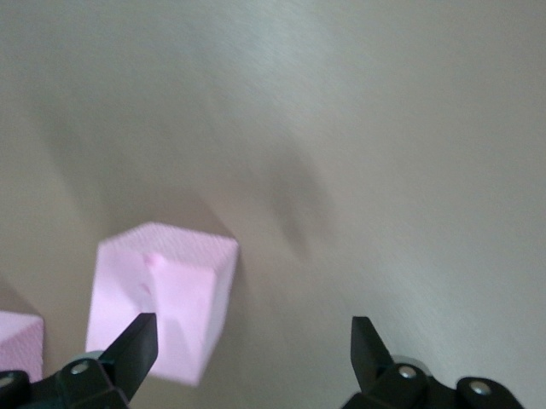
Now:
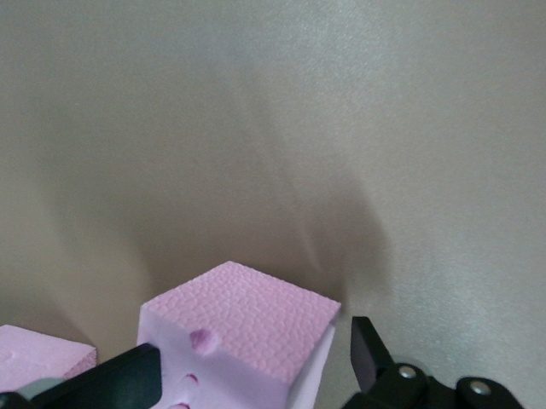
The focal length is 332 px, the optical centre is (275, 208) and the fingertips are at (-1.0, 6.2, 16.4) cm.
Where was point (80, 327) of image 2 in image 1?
[24, 297]
